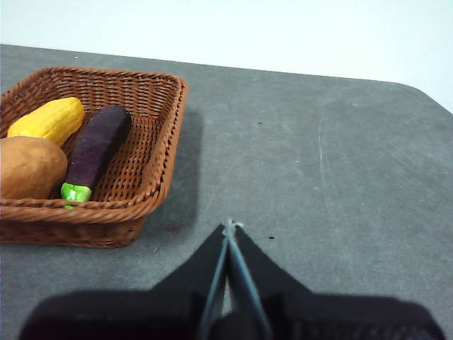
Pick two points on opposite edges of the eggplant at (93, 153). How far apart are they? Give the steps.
Actual span: about 3.5 cm
Edges: (76, 142), (108, 162)
Apparent span = sqrt((108 - 76)^2 + (162 - 142)^2) = 38 px
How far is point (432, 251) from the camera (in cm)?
29.8
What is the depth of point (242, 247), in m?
0.104
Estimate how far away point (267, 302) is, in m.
0.066
